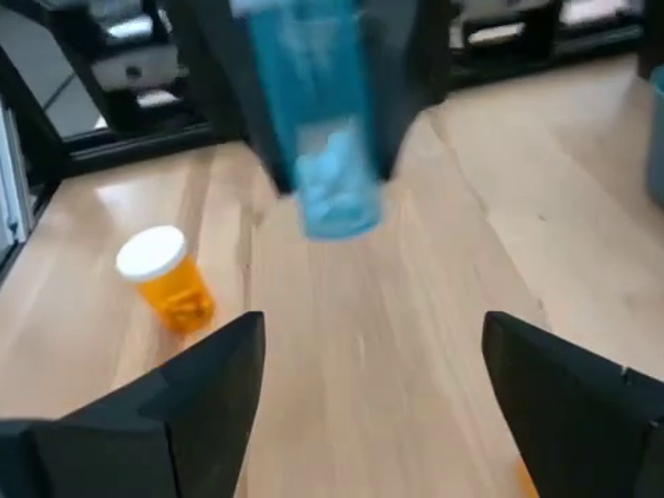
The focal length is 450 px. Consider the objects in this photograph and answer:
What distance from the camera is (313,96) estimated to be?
10.4cm

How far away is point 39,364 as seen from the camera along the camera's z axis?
31.6 cm

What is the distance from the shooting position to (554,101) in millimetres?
448

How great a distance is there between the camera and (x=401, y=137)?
114mm

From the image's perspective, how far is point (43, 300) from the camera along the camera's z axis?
36.5cm

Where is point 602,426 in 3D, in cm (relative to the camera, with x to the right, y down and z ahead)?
(4.0, 2.6, 6.6)

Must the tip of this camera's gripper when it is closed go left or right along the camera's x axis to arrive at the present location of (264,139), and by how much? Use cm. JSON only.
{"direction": "left", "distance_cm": 2.7}

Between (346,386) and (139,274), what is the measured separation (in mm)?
141

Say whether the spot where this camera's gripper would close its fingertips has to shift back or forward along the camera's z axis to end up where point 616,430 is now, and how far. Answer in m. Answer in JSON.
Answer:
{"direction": "back", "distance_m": 0.046}

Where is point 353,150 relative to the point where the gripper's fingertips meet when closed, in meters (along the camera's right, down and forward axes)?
(-0.005, -0.043, -0.002)

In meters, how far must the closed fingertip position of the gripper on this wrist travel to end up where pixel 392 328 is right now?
0.18

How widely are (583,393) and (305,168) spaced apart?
0.242ft

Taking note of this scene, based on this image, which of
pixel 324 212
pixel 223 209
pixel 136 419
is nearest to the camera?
pixel 136 419

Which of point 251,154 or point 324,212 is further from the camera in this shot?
point 251,154

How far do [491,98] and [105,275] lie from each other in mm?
416

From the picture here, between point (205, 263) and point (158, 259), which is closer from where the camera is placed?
point (158, 259)

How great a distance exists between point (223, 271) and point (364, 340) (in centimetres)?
13.4

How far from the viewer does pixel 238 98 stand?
4.97 inches

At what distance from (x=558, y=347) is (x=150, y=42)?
16.7cm

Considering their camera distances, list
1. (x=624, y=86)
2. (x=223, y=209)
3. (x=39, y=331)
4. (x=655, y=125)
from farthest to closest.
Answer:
(x=624, y=86) > (x=223, y=209) > (x=39, y=331) > (x=655, y=125)

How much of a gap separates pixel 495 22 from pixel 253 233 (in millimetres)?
258

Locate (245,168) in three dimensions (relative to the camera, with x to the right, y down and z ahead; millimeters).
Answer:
(-89, -83, 462)

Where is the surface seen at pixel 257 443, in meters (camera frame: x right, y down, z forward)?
(-0.041, 0.108, 0.247)

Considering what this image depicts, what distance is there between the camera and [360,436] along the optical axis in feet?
0.79

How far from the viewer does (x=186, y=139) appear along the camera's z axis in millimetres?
502

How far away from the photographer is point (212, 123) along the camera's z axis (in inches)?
6.78

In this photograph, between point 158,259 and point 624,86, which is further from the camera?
point 624,86
